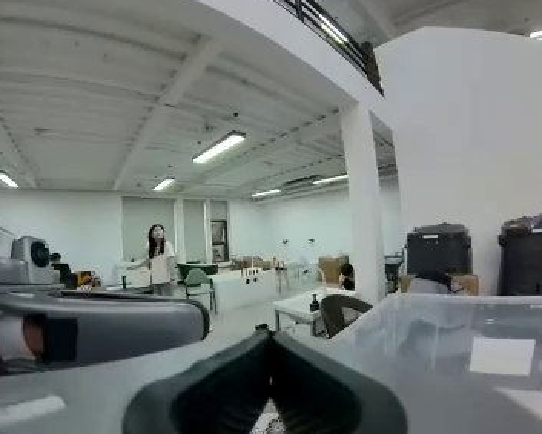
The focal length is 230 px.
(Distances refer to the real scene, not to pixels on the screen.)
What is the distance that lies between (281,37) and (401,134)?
6.472 feet

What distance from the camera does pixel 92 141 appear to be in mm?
2707

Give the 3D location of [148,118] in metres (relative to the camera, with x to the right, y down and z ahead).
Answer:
(-1.425, -1.142, 2.383)

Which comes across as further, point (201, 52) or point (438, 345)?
point (201, 52)

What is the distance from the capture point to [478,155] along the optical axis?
1938mm

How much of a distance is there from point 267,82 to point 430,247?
2.146 meters

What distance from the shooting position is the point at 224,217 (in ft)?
19.296

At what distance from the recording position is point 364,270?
203.5cm

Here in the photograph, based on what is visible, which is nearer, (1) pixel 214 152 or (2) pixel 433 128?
(2) pixel 433 128

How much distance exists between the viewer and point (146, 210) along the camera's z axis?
16.963 ft

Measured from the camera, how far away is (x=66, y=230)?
405.8 cm

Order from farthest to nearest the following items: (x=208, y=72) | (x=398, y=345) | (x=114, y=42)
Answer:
(x=208, y=72) → (x=114, y=42) → (x=398, y=345)

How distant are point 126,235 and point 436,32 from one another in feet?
21.962

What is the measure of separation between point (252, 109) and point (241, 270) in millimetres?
3055

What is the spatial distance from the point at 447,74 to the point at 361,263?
8.015 ft

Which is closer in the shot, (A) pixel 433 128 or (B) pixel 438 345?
(B) pixel 438 345

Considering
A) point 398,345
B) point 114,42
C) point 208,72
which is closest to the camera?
point 398,345

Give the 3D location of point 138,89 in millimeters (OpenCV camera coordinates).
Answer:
(-1280, -1238, 1900)

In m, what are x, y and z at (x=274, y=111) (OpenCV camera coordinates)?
(0.038, -1.276, 2.638)

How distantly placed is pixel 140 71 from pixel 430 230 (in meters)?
2.915

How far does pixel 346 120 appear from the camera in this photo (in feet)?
7.158

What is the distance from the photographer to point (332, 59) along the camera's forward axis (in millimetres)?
1790

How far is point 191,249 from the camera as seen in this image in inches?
221.68
